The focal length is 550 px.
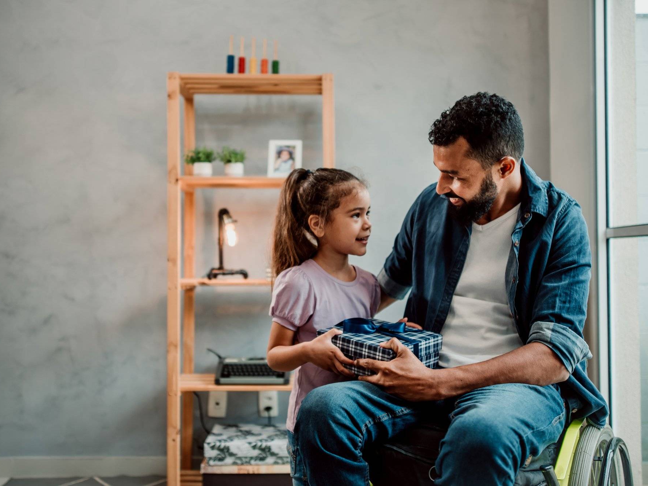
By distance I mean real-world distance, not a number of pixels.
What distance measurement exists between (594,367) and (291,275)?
1347 mm

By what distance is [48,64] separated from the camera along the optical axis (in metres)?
2.44

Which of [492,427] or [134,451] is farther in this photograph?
[134,451]

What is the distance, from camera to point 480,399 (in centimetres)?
120

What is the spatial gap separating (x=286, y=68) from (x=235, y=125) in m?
0.35

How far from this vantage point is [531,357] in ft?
4.13

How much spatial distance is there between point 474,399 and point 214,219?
1.58 metres

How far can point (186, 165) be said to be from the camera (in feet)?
7.63

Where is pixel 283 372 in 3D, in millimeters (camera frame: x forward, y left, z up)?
(2202, 162, -524)

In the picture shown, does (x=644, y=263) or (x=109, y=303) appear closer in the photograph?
(x=644, y=263)

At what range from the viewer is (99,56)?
2449mm

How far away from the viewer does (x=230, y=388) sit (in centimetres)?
214

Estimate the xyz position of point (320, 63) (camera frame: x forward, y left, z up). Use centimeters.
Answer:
(246, 2, 81)

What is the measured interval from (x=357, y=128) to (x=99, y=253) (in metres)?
1.29

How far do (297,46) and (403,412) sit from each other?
176cm

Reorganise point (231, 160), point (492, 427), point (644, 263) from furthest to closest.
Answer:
point (231, 160), point (644, 263), point (492, 427)

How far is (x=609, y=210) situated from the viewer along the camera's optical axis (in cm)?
204

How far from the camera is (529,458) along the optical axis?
1200 millimetres

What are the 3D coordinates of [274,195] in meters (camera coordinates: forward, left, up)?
(2.48, 0.22, 0.22)

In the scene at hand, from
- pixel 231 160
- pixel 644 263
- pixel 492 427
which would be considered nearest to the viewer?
pixel 492 427

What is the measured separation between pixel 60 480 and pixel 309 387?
5.29ft

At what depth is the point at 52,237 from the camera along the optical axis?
8.01 feet

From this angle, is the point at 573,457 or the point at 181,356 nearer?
the point at 573,457
